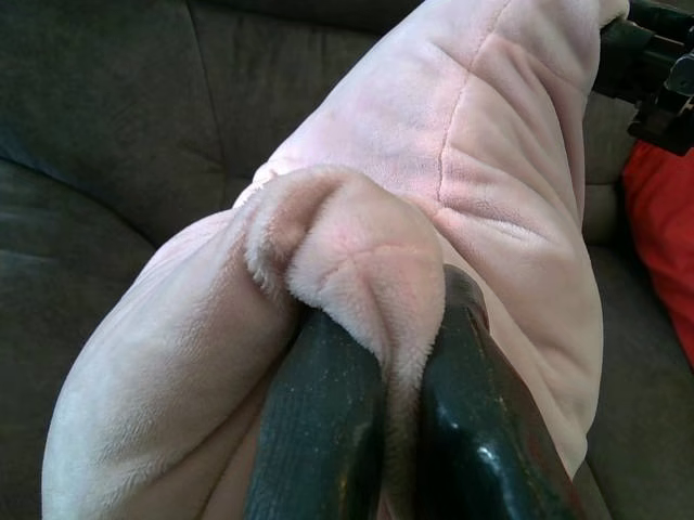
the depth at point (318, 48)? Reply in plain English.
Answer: The depth of point (318, 48) is 21.4 inches.
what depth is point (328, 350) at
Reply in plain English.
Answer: The depth at point (328, 350) is 2.4 inches.
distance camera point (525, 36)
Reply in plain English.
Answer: The depth of point (525, 36) is 6.5 inches.
